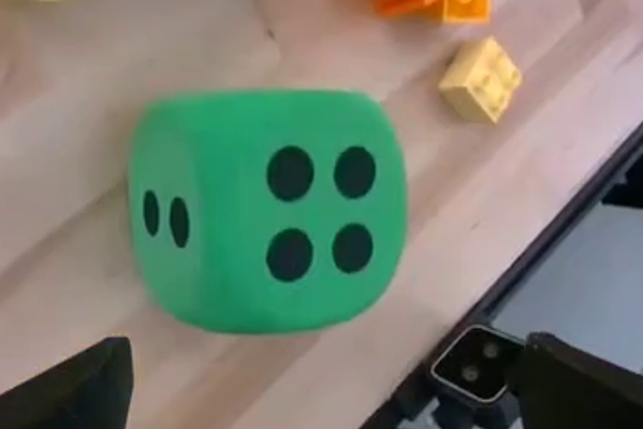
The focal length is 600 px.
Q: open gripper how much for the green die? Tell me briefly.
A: 10.1 centimeters wide.
